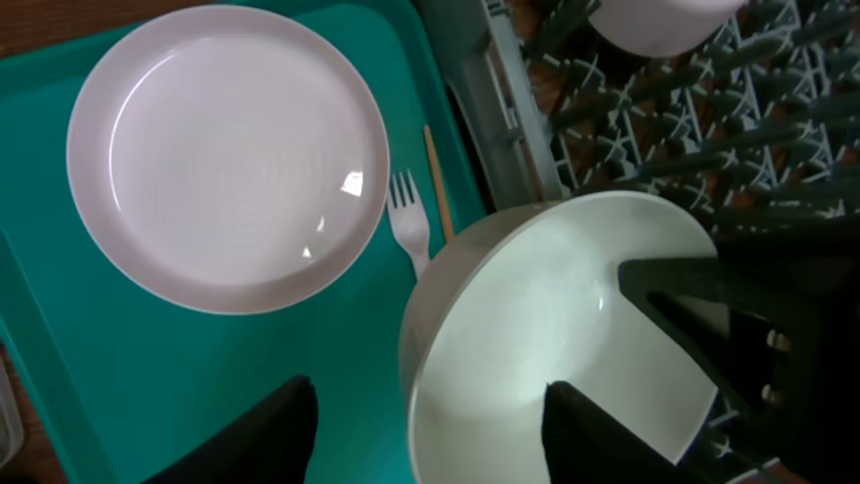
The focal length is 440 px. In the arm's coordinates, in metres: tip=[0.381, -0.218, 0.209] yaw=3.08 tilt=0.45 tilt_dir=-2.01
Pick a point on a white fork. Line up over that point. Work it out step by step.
White fork: pixel (410, 222)
Where the gripper would land: (377, 278)
Offset right in the image: about 0.022 m
Offset up in the image: about 0.038 m
Image right, in the arm's axes = (cos(yaw), sin(yaw)) = (cos(3.08), sin(3.08)) = (-0.998, 0.062)
Image up, in the arm's axes = (-sin(yaw), cos(yaw)) = (-0.062, -0.998)
Move = offset right * image right + offset up * image up = 0.022 * (-0.998, 0.062) + 0.038 * (-0.062, -0.998) = (-0.024, -0.037) m
Goal = tip + move = (0.381, -0.218) + (-0.024, -0.037) = (0.357, -0.255) m
Length of the move = sqrt((-0.024)^2 + (-0.037)^2) = 0.044 m
Lined up already (within 0.02 m)? 0.044 >= 0.02, so no
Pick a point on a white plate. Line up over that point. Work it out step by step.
White plate: pixel (229, 155)
Where the gripper would land: (377, 278)
Offset right in the image: about -0.095 m
Offset up in the image: about 0.080 m
Image right, in the arm's axes = (cos(yaw), sin(yaw)) = (cos(3.08), sin(3.08)) = (-0.998, 0.062)
Image up, in the arm's axes = (-sin(yaw), cos(yaw)) = (-0.062, -0.998)
Move = offset right * image right + offset up * image up = -0.095 * (-0.998, 0.062) + 0.080 * (-0.062, -0.998) = (0.090, -0.086) m
Goal = tip + move = (0.381, -0.218) + (0.090, -0.086) = (0.471, -0.304) m
Length of the move = sqrt(0.090^2 + (-0.086)^2) = 0.124 m
Lined up already (within 0.02 m)? 0.124 >= 0.02, so no
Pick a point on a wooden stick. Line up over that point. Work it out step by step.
Wooden stick: pixel (437, 168)
Where the gripper would land: (377, 278)
Offset right in the image: about 0.040 m
Offset up in the image: about 0.076 m
Image right, in the arm's axes = (cos(yaw), sin(yaw)) = (cos(3.08), sin(3.08)) = (-0.998, 0.062)
Image up, in the arm's axes = (-sin(yaw), cos(yaw)) = (-0.062, -0.998)
Move = offset right * image right + offset up * image up = 0.040 * (-0.998, 0.062) + 0.076 * (-0.062, -0.998) = (-0.045, -0.073) m
Goal = tip + move = (0.381, -0.218) + (-0.045, -0.073) = (0.336, -0.291) m
Length of the move = sqrt((-0.045)^2 + (-0.073)^2) = 0.086 m
Lined up already (within 0.02 m)? 0.086 >= 0.02, so no
